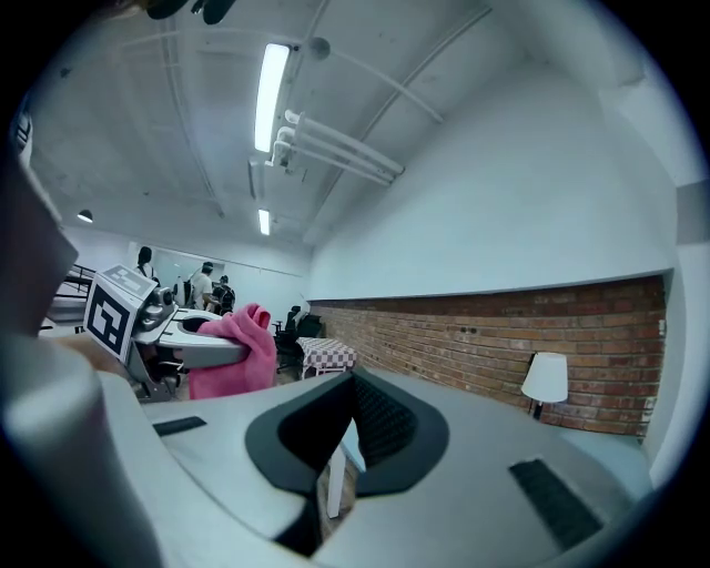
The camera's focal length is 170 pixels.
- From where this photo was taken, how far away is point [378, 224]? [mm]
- About 1784 millimeters.
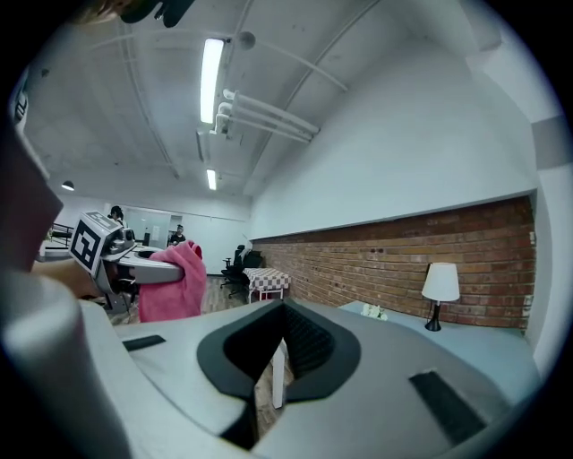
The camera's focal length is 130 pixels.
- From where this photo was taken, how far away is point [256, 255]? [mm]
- About 3159 millimeters.
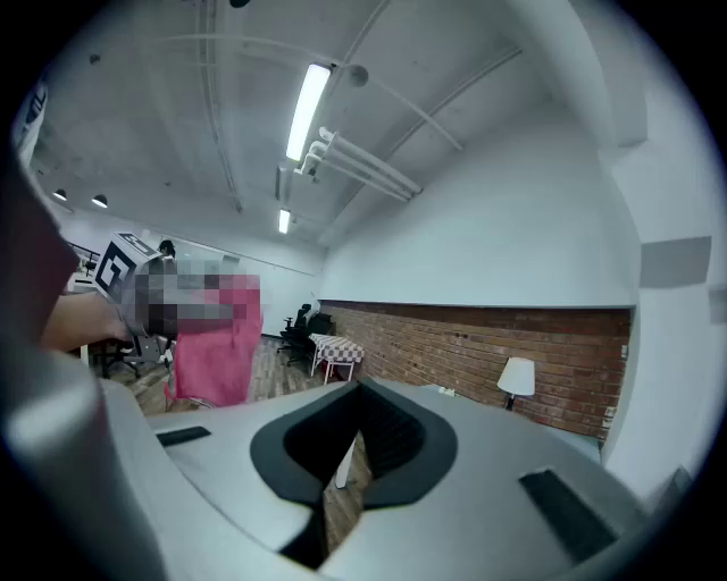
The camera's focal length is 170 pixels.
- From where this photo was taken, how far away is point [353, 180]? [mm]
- About 2412 millimeters.
